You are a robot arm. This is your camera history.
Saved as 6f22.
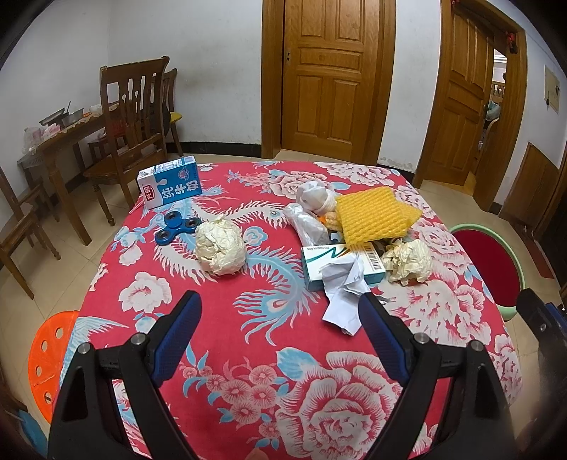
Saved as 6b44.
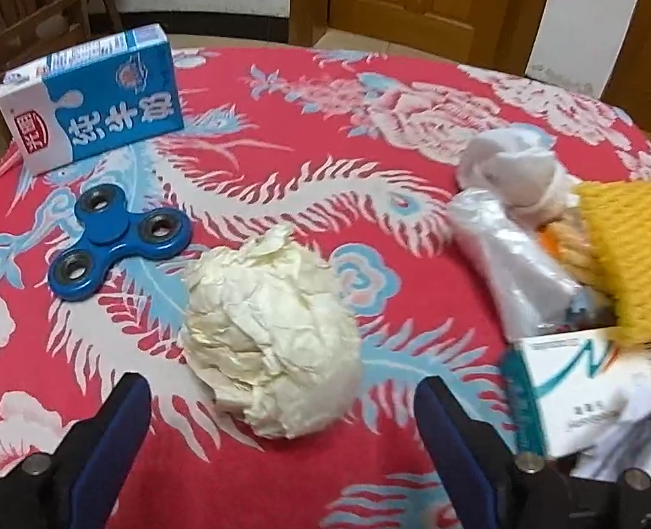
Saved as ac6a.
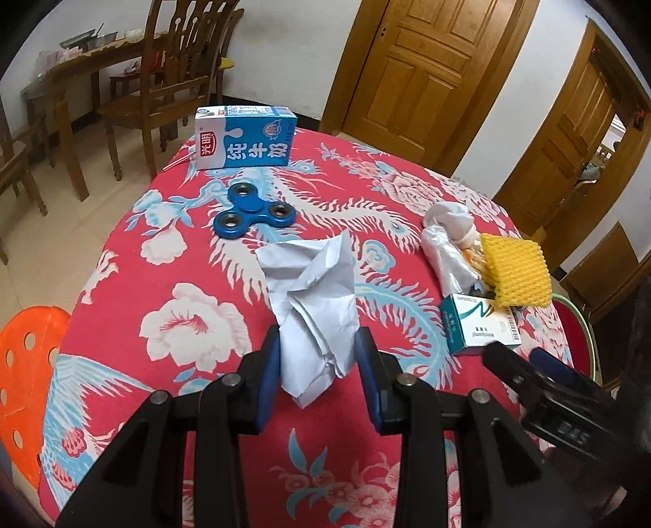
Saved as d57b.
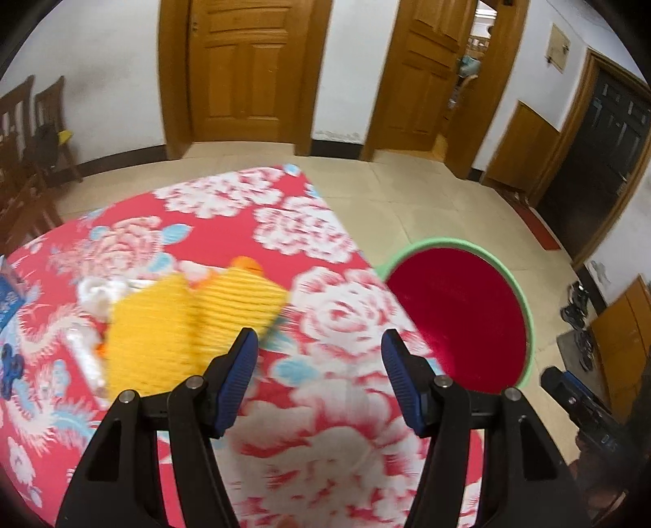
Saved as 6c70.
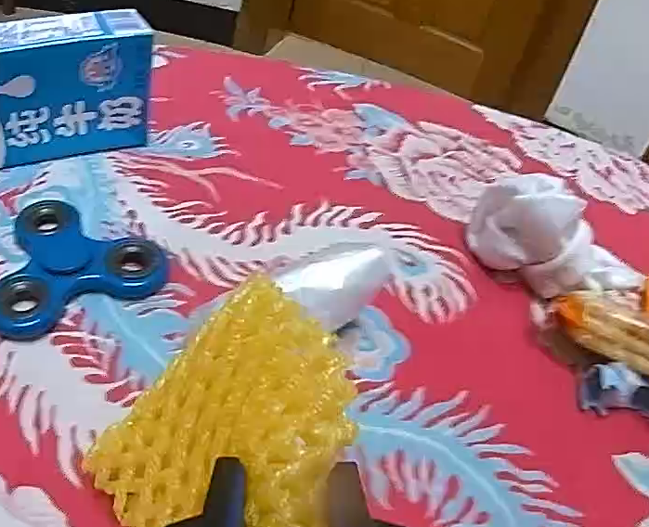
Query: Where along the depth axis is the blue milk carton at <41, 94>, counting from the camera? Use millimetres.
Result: Its depth is about 232 millimetres.
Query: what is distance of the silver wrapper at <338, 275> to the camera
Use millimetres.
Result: Roughly 193 millimetres.
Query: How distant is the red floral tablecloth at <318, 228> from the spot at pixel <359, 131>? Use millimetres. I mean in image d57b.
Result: About 1470 millimetres, straight-line.
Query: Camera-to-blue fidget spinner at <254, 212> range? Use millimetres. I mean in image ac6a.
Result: 202 millimetres or so.
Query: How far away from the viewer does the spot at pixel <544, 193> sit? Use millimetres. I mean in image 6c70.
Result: Approximately 239 millimetres.
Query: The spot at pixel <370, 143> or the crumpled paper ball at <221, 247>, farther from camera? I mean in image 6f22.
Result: My answer is the spot at pixel <370, 143>.
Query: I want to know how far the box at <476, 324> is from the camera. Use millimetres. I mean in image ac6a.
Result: Roughly 175 millimetres from the viewpoint.
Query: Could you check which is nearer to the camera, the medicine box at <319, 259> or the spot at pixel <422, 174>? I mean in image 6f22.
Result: The medicine box at <319, 259> is the nearer one.
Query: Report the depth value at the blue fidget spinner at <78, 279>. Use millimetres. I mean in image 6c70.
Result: Around 196 millimetres.
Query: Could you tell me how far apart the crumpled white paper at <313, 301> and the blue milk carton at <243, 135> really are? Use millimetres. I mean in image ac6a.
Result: That's roughly 204 millimetres.
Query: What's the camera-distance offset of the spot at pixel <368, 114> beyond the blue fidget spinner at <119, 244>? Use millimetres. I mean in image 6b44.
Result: Roughly 95 millimetres farther from the camera.
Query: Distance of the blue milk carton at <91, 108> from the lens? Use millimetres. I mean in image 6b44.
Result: 201 millimetres or so.
